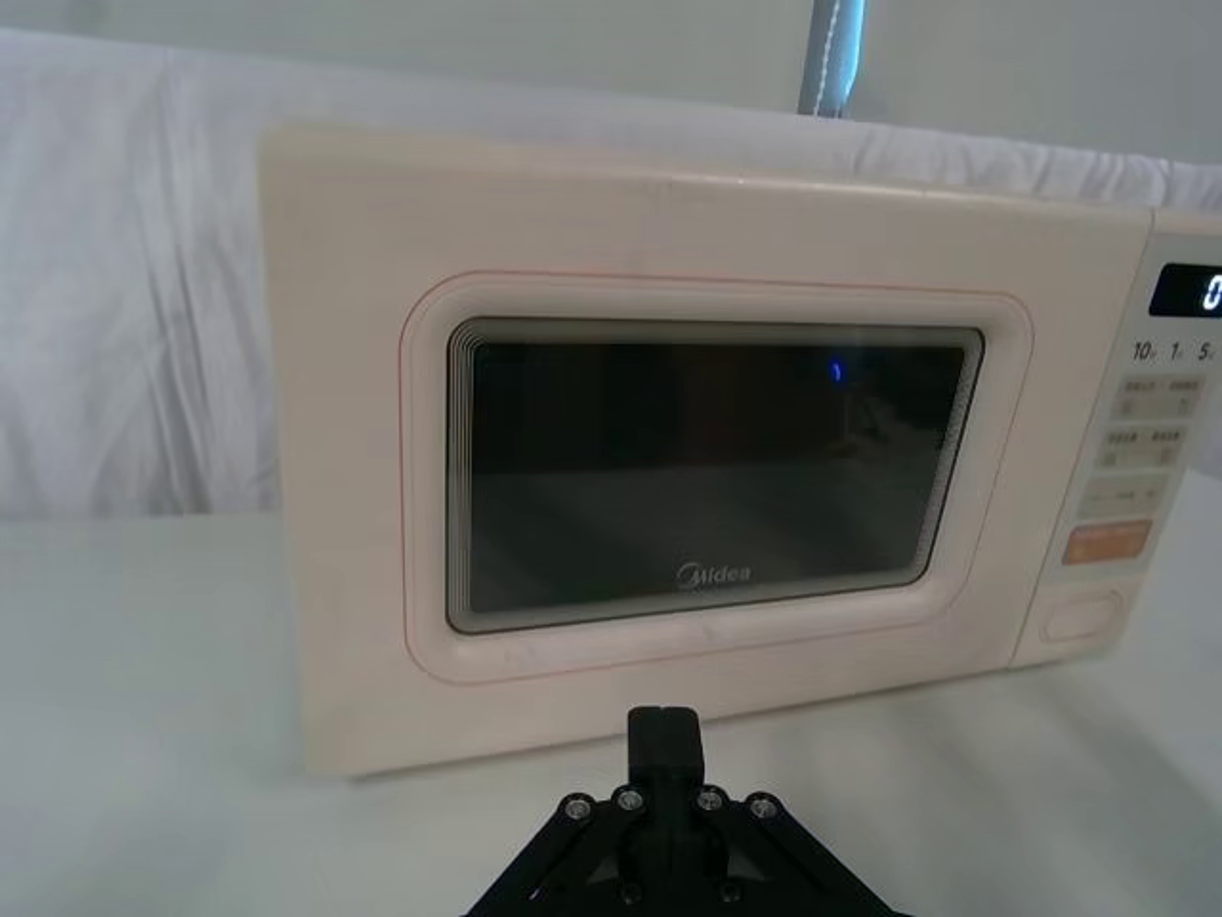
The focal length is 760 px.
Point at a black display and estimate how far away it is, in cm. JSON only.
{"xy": [1190, 287], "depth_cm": 34.2}
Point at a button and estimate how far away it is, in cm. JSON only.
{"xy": [1079, 619], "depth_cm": 40.8}
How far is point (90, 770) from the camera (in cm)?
31.6
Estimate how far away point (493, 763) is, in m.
0.333
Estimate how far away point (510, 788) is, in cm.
32.2
